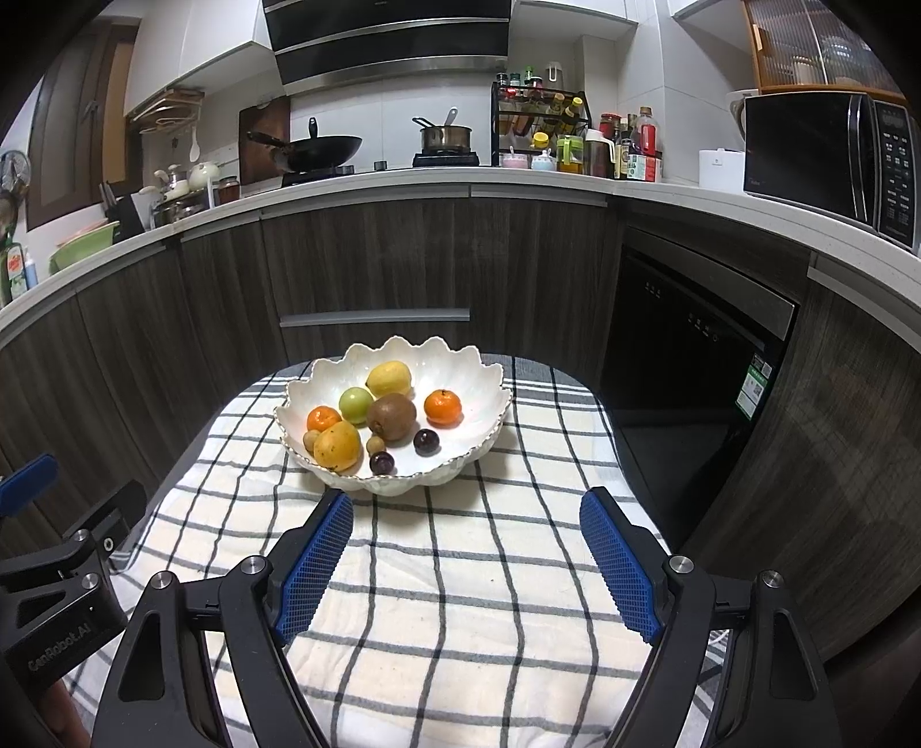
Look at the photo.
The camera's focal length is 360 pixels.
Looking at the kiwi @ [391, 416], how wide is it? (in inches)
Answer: Best guess: 2.2in.
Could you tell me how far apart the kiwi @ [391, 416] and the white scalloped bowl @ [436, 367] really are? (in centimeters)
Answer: It's about 13.8cm.
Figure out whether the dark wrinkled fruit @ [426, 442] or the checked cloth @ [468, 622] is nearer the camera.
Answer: The checked cloth is nearer the lens.
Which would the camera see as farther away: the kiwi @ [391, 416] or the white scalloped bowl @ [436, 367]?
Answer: My answer is the white scalloped bowl.
